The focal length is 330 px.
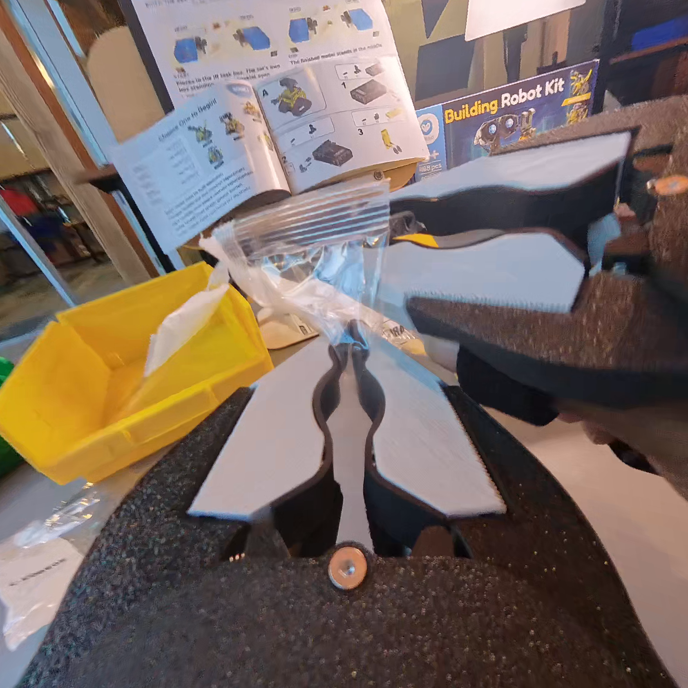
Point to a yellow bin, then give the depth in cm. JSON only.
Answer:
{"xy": [91, 392], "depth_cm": 42.2}

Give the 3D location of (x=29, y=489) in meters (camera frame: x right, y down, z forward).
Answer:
(-0.311, 0.147, 0.335)

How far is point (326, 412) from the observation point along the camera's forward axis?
0.325 feet

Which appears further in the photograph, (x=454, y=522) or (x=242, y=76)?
(x=242, y=76)

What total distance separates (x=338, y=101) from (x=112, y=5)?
4.054 m

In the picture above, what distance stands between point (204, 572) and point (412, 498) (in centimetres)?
3.9

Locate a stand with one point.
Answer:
[255, 204]

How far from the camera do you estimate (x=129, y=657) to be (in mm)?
42

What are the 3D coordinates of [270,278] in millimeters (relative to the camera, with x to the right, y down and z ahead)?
(-25, -23, 121)

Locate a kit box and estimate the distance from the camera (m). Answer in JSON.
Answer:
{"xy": [509, 112], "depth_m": 0.575}

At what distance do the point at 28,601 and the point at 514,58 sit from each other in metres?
0.894

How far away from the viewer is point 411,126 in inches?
16.36

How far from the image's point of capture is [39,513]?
0.300 meters

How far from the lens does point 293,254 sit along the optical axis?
0.116m

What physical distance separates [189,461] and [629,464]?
15.4 centimetres

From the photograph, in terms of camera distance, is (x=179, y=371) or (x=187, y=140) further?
(x=179, y=371)

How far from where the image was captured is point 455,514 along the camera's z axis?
0.061 m

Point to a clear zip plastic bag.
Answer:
(313, 240)

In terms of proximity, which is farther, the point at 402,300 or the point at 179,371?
the point at 179,371

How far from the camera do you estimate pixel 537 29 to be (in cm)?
55.7

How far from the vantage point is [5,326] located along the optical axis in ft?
12.852
